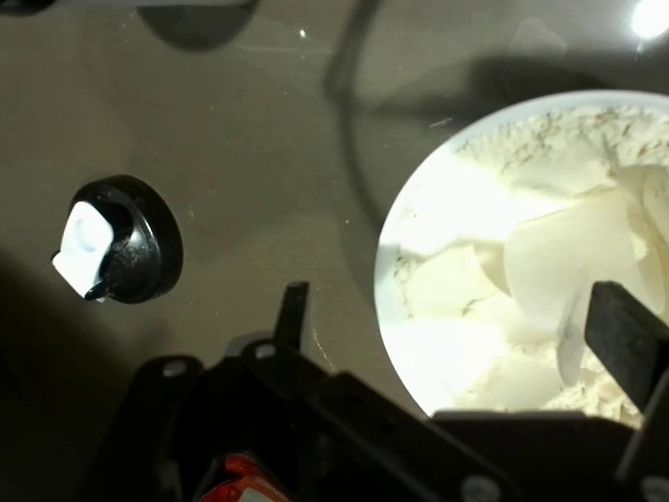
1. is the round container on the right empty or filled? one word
filled
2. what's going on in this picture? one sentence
a black gripper is over a dull grey-brown surface with a white bowl of pale powdery stuff on the right and a round black lid-like thing with a white flap on the left.
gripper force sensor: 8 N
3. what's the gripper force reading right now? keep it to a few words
8 N
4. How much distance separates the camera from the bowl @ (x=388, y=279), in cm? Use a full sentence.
The camera is separated from the bowl @ (x=388, y=279) by 21.6cm.
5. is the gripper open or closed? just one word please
open
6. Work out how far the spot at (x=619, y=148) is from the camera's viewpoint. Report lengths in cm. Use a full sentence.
The camera sees the spot at (x=619, y=148) at a depth of 15.9cm.
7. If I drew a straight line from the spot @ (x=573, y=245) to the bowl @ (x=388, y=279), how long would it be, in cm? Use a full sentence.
The spot @ (x=573, y=245) and the bowl @ (x=388, y=279) are 7.5cm apart.
